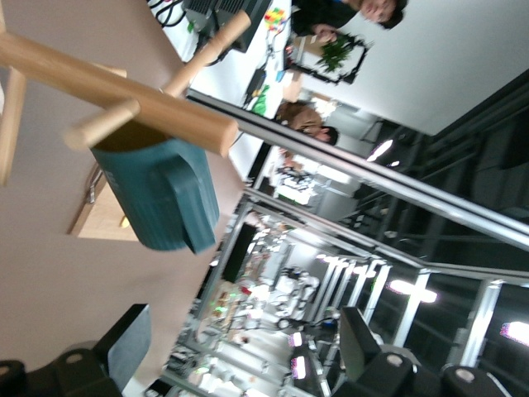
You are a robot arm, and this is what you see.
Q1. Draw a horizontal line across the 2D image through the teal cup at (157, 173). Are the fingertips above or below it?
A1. below

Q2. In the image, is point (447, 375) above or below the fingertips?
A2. below

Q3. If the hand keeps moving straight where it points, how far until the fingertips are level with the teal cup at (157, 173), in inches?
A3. 2.0 in

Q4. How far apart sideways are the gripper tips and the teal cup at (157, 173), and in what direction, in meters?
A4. 0.061 m left

